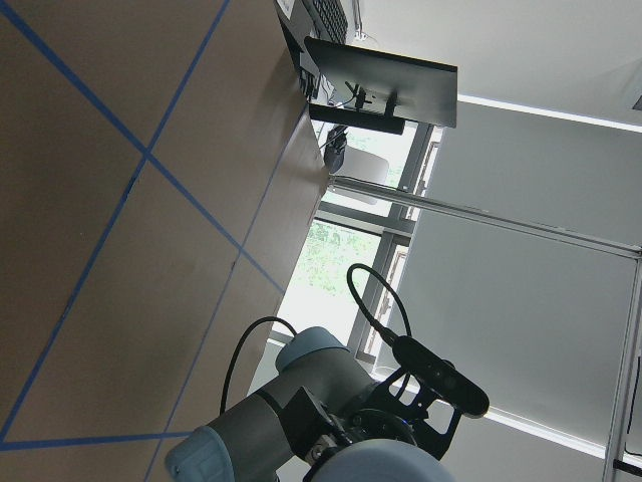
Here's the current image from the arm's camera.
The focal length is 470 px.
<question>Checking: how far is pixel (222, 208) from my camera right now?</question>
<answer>That's 0.883m.</answer>
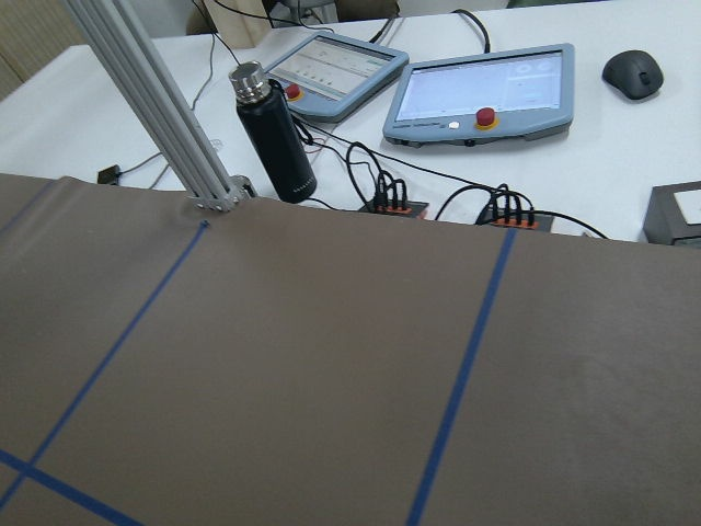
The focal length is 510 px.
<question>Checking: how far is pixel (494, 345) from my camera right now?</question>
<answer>That's 0.470m.</answer>
